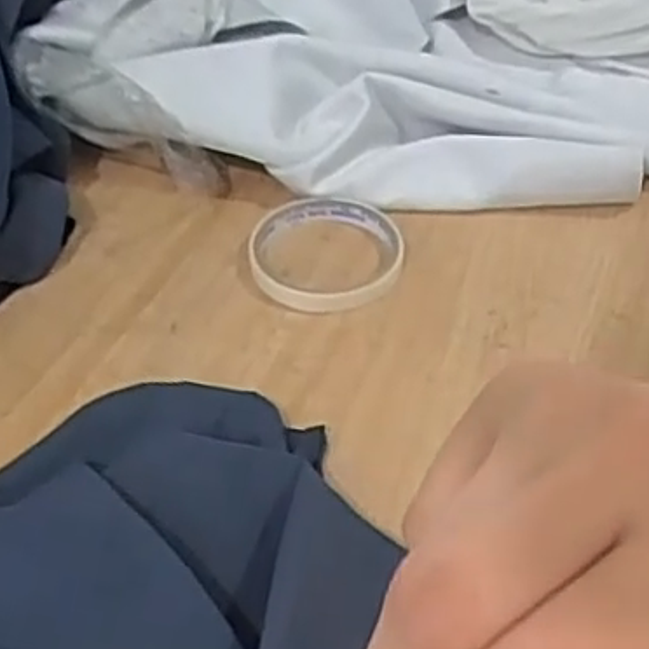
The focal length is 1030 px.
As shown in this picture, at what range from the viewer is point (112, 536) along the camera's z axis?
431 mm

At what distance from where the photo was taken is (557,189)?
61.5 cm

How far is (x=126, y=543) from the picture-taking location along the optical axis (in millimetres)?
429

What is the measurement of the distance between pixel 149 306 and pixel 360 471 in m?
0.16

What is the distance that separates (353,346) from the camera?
0.55 meters

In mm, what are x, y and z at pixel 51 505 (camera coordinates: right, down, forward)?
(-113, 75, 439)

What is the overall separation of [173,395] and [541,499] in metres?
0.35

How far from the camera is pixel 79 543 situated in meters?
0.43

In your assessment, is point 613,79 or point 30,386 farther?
point 613,79

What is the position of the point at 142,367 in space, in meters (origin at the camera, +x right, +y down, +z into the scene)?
(-0.094, 0.022, 0.545)

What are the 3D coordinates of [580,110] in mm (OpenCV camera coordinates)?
(166, -139, 659)

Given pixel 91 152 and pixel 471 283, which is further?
pixel 91 152

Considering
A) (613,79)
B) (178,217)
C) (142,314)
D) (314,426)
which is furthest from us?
(613,79)

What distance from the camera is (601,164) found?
612 millimetres

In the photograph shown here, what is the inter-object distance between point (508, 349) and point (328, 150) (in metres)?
0.17

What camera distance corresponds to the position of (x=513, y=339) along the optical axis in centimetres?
56.0

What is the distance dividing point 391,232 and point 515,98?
0.13m

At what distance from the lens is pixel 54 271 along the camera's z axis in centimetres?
59.8

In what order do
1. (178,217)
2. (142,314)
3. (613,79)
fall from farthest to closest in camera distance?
(613,79), (178,217), (142,314)

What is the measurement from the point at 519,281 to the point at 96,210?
0.26 metres

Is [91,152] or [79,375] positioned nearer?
[79,375]

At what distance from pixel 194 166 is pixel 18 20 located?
0.14 metres

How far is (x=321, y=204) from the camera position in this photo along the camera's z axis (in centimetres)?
62.8
